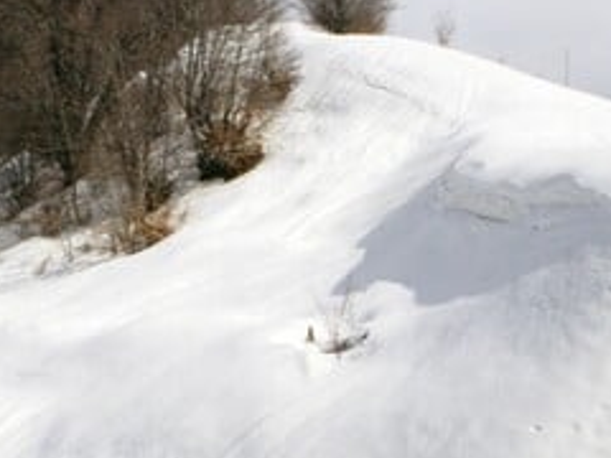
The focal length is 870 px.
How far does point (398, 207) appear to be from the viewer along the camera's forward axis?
14.9 m

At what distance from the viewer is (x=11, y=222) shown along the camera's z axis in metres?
21.5

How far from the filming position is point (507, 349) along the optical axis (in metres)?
9.28

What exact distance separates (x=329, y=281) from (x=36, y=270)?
7.64m

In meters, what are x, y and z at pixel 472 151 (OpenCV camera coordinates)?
(2.59, -1.21, 13.78)

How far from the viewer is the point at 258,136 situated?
2025 centimetres

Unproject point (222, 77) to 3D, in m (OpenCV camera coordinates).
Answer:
(-1.93, -3.51, 20.17)

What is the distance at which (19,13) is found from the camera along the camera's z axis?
892 inches

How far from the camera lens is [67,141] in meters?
20.9

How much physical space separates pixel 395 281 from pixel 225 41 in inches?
388

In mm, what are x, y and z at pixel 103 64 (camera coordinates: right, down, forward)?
(-4786, -3876, 20360)

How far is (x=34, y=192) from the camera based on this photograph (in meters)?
22.0

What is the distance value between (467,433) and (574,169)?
174 inches

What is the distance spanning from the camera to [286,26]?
24.4 m

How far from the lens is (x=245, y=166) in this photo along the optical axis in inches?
776

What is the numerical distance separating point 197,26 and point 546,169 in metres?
10.4
